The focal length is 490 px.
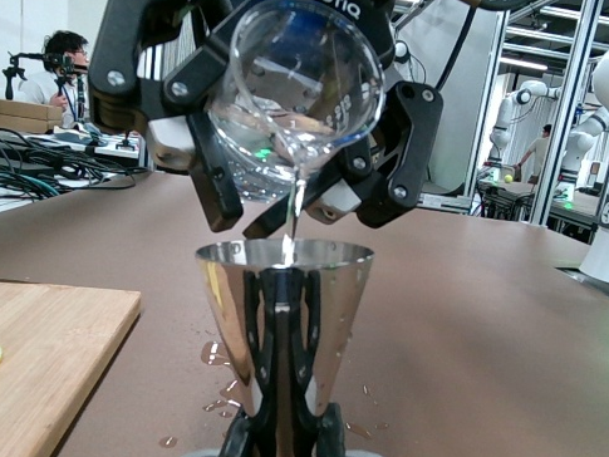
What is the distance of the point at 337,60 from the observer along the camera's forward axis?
0.189m

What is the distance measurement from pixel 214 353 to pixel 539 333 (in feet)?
1.206

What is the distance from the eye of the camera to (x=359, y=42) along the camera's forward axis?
7.25 inches

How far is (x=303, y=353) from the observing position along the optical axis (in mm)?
115

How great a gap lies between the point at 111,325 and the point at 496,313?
439mm

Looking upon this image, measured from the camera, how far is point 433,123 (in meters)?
0.246

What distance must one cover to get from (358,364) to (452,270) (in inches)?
16.53

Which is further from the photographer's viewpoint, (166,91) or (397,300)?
(397,300)

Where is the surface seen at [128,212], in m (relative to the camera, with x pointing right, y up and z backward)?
(-0.306, 0.027, -0.858)

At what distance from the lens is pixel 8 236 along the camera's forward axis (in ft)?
2.009

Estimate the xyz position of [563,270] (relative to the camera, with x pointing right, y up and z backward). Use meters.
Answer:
(0.483, -0.078, -0.887)

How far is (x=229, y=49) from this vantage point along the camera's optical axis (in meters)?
0.188

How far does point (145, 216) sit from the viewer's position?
84.1 cm

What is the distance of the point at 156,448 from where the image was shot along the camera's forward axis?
26.3 cm

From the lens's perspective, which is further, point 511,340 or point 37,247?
point 37,247

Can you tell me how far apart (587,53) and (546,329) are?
113.4 cm

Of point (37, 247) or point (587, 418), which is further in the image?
point (37, 247)

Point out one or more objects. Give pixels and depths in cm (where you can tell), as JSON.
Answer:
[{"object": "metal measuring cup", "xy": [281, 318], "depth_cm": 11.1}, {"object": "tilted glass beaker", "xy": [296, 92]}]
